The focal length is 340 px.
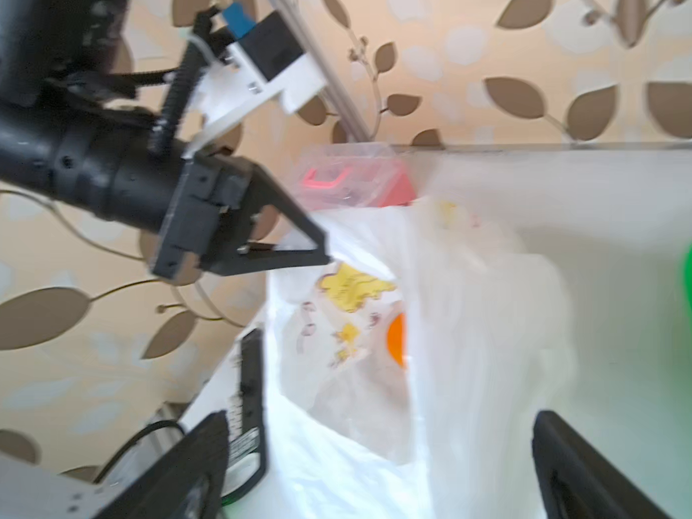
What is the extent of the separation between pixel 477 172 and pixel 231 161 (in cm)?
51.8

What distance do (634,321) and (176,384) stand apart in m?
0.813

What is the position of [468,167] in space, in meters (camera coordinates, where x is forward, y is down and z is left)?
(0.627, -0.167, -0.242)

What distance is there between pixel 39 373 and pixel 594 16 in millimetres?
967

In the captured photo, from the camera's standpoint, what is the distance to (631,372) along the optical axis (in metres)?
0.321

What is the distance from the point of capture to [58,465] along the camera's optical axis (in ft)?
2.183

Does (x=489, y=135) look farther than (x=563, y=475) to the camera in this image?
Yes

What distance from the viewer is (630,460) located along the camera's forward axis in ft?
0.948

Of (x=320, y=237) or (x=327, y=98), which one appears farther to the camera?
(x=327, y=98)

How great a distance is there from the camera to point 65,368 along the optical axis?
0.635 meters

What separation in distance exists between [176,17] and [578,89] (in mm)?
683

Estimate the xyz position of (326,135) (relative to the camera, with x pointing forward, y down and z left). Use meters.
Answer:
(0.851, -0.296, 0.045)

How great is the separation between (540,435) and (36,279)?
2.401 feet

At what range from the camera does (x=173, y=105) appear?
0.186 m

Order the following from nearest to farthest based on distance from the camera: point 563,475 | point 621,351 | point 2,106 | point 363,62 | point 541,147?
point 563,475
point 2,106
point 621,351
point 541,147
point 363,62

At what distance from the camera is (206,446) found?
8.9cm

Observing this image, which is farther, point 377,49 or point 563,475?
point 377,49

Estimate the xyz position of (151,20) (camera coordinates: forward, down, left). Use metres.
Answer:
(0.589, -0.382, 0.328)

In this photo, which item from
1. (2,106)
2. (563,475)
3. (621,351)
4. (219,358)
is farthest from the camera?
(219,358)

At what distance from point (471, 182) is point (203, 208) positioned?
20.63 inches

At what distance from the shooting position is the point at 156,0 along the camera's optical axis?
586mm

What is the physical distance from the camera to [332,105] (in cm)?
83.7

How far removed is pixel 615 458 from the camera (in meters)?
0.296
